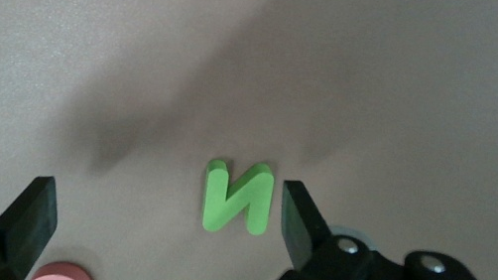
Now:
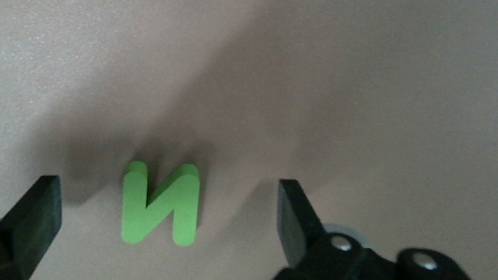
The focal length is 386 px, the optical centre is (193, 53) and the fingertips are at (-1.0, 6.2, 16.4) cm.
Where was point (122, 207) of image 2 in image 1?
[204, 199]
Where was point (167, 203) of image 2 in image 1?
[244, 197]
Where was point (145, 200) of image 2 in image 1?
[225, 193]
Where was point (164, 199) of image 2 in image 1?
[242, 193]
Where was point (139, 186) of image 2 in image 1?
[221, 181]
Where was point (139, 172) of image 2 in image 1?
[222, 170]
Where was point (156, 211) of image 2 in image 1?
[234, 204]
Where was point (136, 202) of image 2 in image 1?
[217, 195]
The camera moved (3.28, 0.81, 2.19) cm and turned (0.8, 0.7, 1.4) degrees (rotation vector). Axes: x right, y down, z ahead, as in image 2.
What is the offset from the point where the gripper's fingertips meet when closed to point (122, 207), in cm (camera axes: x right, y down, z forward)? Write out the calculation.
In image 1: (204, 199)
Lens distortion: small
Without the rotation = (204, 199) rotated by (-0.8, -0.7, -1.4) degrees = (203, 205)
Disparity in x = 203 - 122 = 81 px
Pixels from centre = 203 - 193 = 10 px
Depth = (focal length * move right - pixels from centre * move ahead) / disparity = (386 * 3.28 - 10 * 2.19) / 81 = (1266.08 - 21.9) / 81 = 1244.18 / 81 = 15.4 cm
Right of the camera = (x - centre x) * depth / focal length = (122 - 193) * 15.4 / 386 = -2.8 cm
Down from the camera = (y - centre y) * depth / focal length = (207 - 53) * 15.4 / 386 = 6.1 cm
From the fingertips = (right, down, depth) - fingertips = (-2.8, 6.1, 15.4) - (-1.0, 6.2, 16.4) = (-1.8, -0.1, -1.0) cm
Would closing now pinch that exact spot? yes
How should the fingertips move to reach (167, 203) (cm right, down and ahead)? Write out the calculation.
In image 1: (244, 197)
Lens distortion: small
Without the rotation = (244, 197) rotated by (-0.8, -0.7, -1.4) degrees = (243, 202)
Disparity in x = 243 - 167 = 76 px
Pixels from centre = 243 - 193 = 50 px
Depth = (focal length * move right - pixels from centre * move ahead) / disparity = (386 * 3.28 - 50 * 2.19) / 76 = (1266.08 - 109.5) / 76 = 1156.58 / 76 = 15.2 cm
Right of the camera = (x - centre x) * depth / focal length = (167 - 193) * 15.2 / 386 = -1.0 cm
Down from the camera = (y - centre y) * depth / focal length = (203 - 53) * 15.2 / 386 = 5.9 cm
From the fingertips = (right, down, depth) - fingertips = (-1.0, 5.9, 15.2) - (-1.0, 6.2, 16.4) = (0.0, -0.3, -1.2) cm
Would closing now pinch that exact spot? yes
